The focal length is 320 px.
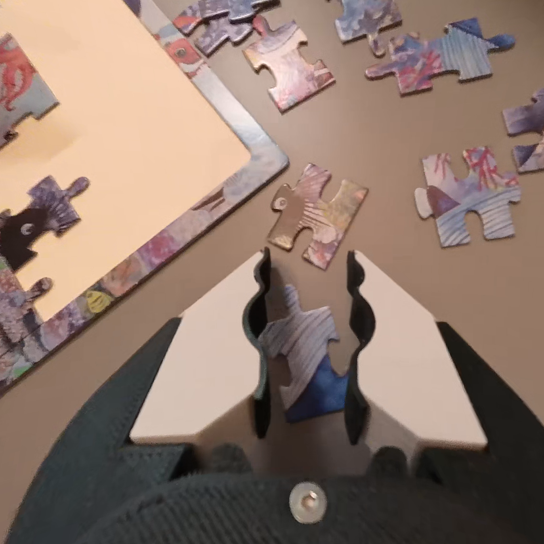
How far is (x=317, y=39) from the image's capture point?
0.181 metres

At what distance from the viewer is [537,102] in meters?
0.145

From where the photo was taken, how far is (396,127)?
161 millimetres

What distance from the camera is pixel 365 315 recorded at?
0.320ft

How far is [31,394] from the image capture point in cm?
17.9

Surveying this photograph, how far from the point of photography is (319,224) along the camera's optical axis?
159mm

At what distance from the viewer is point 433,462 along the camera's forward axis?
0.056m

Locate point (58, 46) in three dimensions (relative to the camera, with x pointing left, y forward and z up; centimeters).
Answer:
(12.6, 21.9, 13.7)

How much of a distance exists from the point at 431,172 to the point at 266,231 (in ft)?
0.286

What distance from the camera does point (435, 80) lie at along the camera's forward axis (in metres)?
0.161

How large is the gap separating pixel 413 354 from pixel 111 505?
0.224 ft

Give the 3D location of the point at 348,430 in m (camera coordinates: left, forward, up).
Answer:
(-0.035, 0.134, -0.070)

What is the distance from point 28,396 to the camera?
17.9 centimetres

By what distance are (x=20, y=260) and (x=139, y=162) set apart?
8.4cm

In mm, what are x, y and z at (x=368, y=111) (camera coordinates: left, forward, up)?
(-53, 166, 84)
